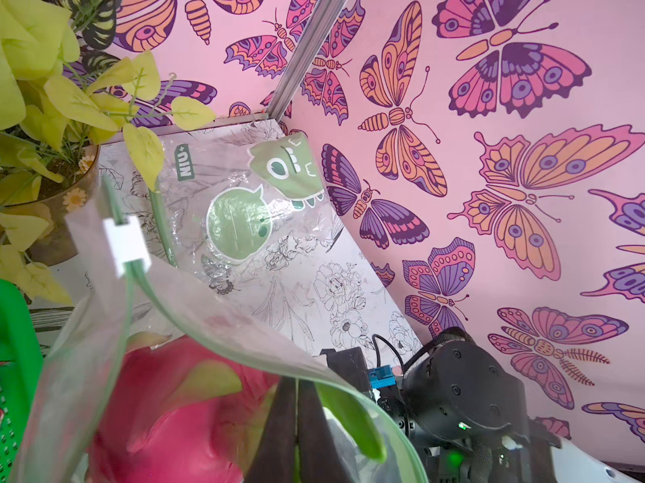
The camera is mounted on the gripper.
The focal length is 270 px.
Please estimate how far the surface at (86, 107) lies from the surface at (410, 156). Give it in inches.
21.4
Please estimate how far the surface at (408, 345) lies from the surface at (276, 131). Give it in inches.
23.6
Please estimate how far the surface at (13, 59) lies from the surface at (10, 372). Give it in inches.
12.0
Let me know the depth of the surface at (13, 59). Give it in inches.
7.3
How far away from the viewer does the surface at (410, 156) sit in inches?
23.2
